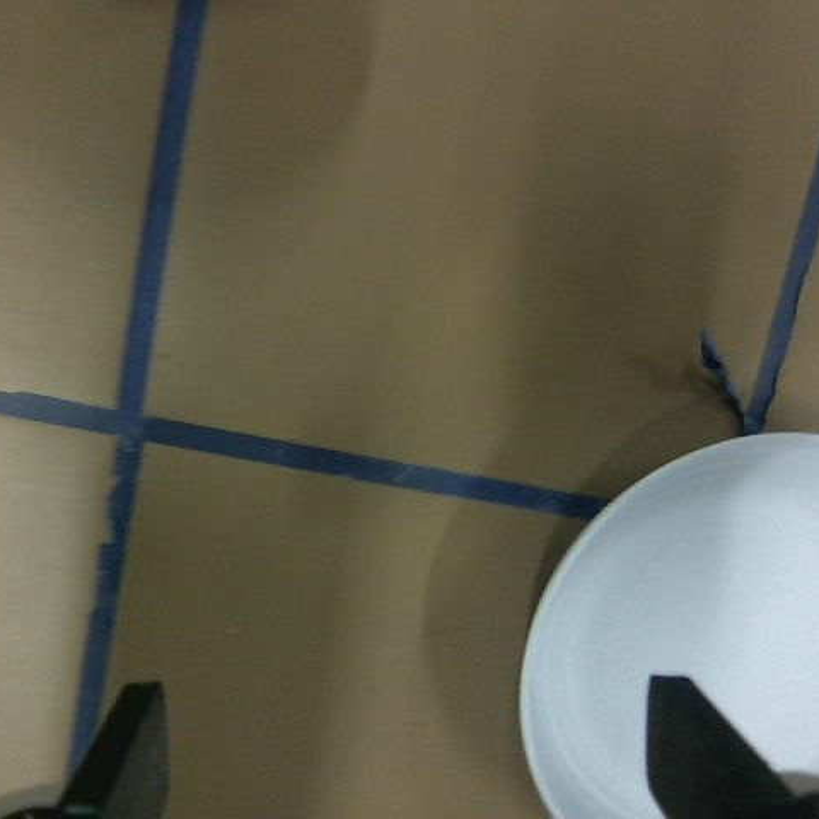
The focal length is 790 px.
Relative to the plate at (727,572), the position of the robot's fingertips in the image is lower.
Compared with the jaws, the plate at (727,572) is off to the right.
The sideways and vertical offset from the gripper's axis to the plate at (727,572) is 147 mm to the right and 28 mm down.
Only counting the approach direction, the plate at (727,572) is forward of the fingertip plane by 166 mm.
